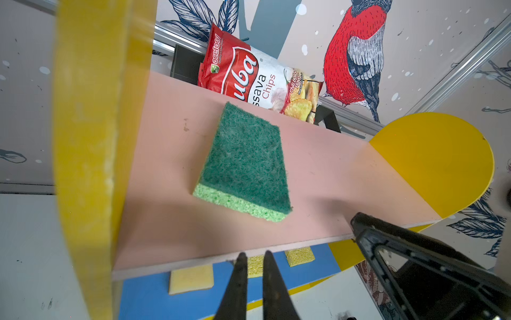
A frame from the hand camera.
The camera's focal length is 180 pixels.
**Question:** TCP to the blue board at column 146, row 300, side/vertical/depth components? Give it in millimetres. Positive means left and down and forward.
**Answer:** [164, 222, 95]

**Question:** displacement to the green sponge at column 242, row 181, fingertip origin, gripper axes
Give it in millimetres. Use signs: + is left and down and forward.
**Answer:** [7, -14, 48]

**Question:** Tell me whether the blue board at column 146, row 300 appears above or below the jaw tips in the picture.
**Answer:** below

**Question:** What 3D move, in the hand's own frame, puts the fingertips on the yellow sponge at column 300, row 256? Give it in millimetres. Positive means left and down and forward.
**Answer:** [-117, 312, 227]

